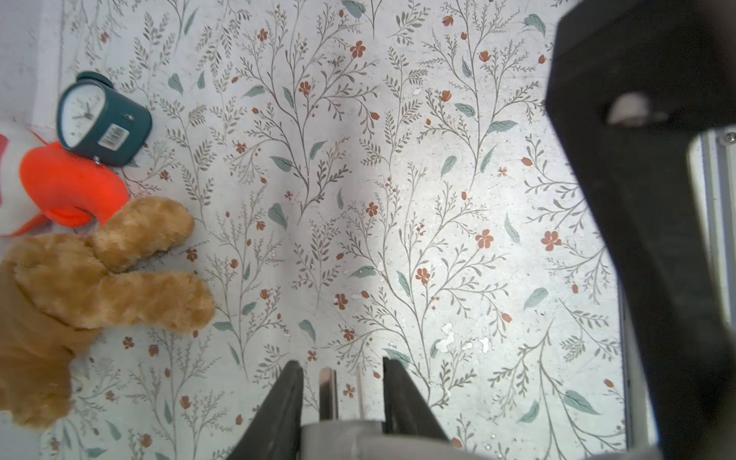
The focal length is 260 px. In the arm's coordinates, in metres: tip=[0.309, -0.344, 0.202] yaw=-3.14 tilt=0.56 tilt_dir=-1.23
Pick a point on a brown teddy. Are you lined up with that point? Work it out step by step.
Brown teddy: at (70, 293)
Where the gripper would land: (350, 373)
Gap right in the image ≈ -0.290 m
Gap up in the image ≈ -0.001 m
Image right, in the arm's axes = (cos(yaw), sin(yaw)) = (cos(-3.14), sin(-3.14)) = (-1.000, -0.002)
Image up, in the arm's axes = (-sin(yaw), cos(yaw)) = (0.002, -1.000)
Move = gap right × image right + gap up × image up = -0.290 × (-1.000, -0.002) + (-0.001) × (0.002, -1.000) = (0.290, 0.002) m
Target = tip + move = (0.309, -0.344) + (0.290, 0.002) = (0.599, -0.342) m
Length of the move = √(0.290² + 0.002²) = 0.290 m
Lined up (within 0.02 m)? 0.290 ≥ 0.02, so no
